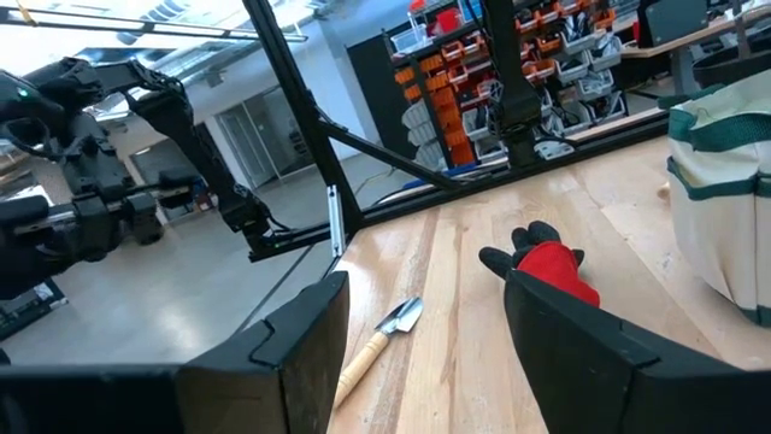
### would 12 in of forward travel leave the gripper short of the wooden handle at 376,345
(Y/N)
N

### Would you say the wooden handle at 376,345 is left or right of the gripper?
left

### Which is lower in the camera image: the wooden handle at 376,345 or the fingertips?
the wooden handle at 376,345

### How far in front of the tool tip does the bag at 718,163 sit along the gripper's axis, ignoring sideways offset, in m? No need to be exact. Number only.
0.16

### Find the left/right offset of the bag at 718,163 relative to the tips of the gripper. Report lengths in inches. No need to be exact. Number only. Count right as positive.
8

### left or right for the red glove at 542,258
right

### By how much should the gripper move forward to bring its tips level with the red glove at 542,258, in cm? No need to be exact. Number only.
21

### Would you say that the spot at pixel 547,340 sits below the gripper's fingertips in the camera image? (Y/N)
Y

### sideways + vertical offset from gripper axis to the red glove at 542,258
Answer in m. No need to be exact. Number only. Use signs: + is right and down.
[0.12, 0.09]

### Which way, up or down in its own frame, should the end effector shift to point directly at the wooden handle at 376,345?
down

